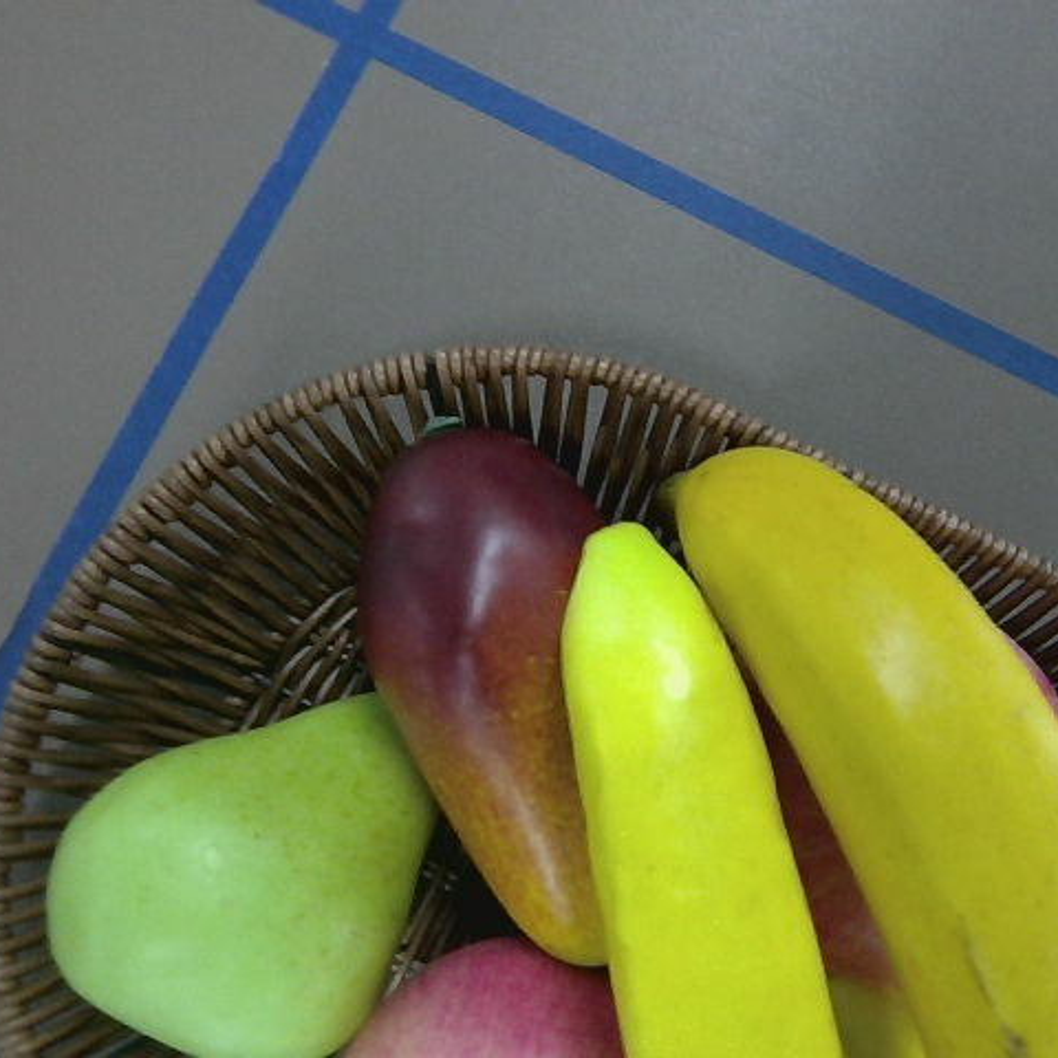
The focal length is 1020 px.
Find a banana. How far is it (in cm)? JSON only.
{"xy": [959, 799], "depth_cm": 15.9}
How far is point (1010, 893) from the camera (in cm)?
15.7
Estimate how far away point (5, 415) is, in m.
0.279
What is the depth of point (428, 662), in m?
0.207
